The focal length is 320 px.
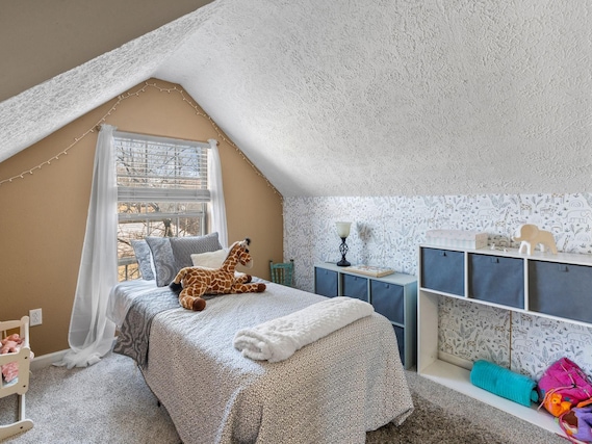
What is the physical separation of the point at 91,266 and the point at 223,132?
181cm

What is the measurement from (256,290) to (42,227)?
1758 millimetres

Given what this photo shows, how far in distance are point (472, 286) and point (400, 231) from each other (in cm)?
82

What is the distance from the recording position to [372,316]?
182 centimetres

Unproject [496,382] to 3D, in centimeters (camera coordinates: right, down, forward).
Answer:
(135, 108, 221)

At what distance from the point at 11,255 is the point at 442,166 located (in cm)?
322

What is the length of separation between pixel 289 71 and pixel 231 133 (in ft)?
4.54

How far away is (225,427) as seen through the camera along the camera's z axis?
3.92ft

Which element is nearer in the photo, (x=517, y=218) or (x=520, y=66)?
(x=520, y=66)

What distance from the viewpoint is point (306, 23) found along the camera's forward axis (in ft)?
5.70

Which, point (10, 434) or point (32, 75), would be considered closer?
point (32, 75)

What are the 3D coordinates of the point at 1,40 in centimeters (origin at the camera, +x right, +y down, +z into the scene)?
(-51, -32, 53)

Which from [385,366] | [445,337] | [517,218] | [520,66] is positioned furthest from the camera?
[445,337]

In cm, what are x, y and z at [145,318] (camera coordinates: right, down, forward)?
(-93, 59, 192)

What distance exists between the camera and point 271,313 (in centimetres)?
188

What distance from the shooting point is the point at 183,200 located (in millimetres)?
3131

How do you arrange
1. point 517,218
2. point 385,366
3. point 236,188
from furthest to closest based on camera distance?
point 236,188 > point 517,218 > point 385,366

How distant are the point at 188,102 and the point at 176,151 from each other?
51cm

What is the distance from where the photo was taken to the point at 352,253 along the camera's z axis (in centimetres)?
333

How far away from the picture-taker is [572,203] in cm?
205

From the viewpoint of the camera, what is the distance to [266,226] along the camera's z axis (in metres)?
3.82

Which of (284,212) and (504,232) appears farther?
(284,212)

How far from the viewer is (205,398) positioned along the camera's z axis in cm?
139
